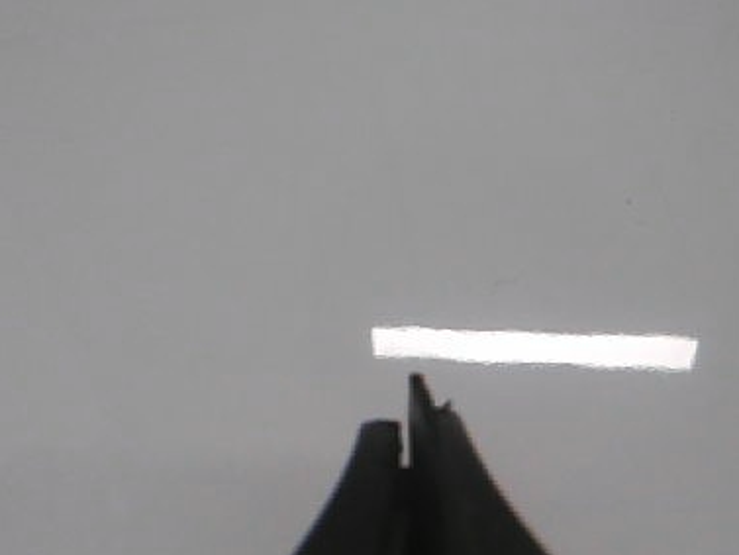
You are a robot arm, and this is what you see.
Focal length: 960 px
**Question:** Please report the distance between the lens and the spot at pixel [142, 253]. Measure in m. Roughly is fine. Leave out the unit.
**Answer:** 0.36

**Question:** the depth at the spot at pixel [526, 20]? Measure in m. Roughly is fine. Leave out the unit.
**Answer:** 0.36

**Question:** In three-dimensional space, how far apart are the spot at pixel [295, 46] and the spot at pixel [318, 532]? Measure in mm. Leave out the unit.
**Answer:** 298

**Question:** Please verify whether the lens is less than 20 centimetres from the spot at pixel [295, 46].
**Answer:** no

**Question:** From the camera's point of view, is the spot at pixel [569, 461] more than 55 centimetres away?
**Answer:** no

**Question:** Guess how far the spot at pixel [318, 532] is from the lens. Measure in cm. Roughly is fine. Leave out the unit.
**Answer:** 9

